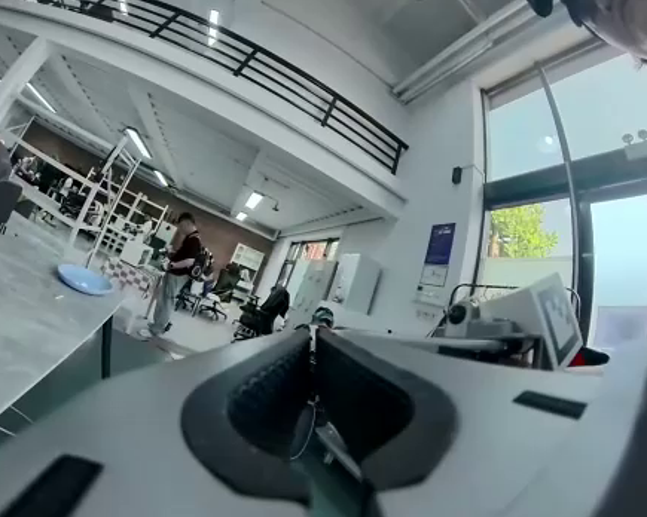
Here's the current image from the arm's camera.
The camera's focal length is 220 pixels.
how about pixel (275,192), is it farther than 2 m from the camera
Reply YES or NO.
YES
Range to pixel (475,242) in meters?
Roughly 2.02 m.
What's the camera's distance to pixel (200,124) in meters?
Its depth is about 2.57 m.
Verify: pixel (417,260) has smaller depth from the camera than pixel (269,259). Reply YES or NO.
YES
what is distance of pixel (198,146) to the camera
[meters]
That's 3.21 m.
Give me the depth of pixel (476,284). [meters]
It's roughly 1.96 m from the lens.
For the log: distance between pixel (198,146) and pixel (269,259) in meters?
About 3.48 m.
